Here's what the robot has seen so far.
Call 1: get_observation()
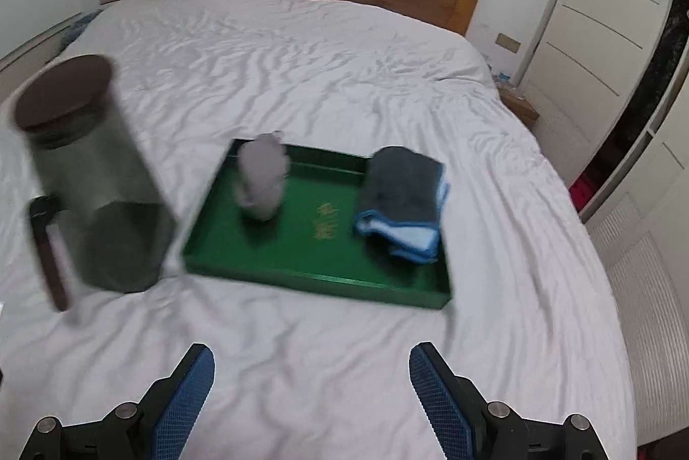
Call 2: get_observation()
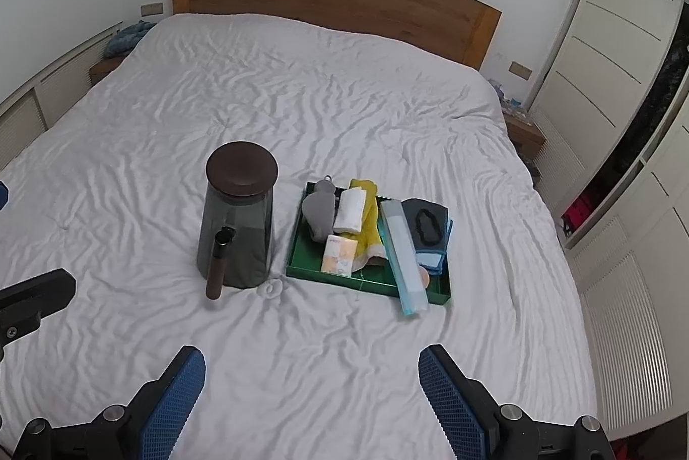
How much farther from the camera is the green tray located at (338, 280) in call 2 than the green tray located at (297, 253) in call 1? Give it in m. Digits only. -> 0.219
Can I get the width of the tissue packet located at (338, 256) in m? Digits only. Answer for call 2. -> 0.053
